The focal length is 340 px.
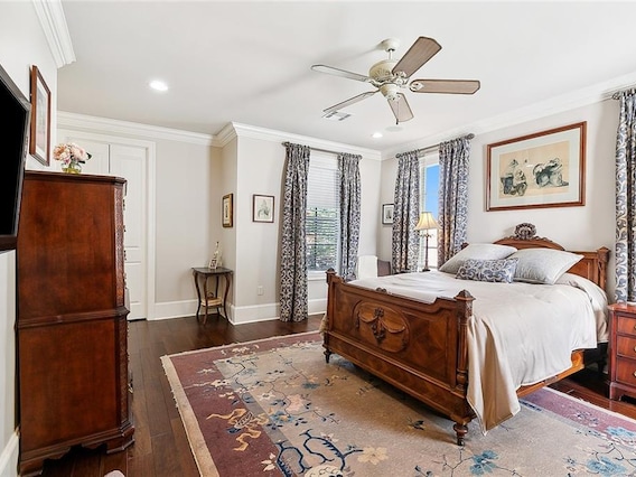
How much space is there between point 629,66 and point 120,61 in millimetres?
4342

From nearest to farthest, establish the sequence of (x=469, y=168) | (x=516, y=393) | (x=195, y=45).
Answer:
(x=516, y=393)
(x=195, y=45)
(x=469, y=168)

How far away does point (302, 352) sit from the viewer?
3.58m

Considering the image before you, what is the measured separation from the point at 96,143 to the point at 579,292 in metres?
5.72

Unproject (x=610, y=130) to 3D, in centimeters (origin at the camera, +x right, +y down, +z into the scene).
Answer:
(279, -103, 310)

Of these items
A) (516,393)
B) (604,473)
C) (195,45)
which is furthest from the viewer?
(195,45)

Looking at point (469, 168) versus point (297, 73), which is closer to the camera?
point (297, 73)

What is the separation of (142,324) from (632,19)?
5714 millimetres

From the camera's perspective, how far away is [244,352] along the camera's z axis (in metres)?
3.58

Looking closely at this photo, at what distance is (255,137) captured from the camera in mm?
4732

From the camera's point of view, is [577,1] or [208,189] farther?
[208,189]

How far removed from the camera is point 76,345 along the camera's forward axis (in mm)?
1920

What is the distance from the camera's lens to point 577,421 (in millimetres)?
2267

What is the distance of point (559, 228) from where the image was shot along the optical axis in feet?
11.4

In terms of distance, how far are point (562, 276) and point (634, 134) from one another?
54.1 inches

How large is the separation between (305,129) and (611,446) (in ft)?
14.3

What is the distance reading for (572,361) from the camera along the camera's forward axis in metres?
2.72

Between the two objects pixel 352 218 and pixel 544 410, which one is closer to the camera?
pixel 544 410

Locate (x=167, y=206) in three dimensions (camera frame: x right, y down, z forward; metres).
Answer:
(-2.17, -0.46, 4.95)

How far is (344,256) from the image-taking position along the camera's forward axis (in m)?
5.48

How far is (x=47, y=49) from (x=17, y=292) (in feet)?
5.86

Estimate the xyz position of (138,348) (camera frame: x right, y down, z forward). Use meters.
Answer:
(-1.92, 1.18, 3.68)

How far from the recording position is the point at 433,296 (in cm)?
238
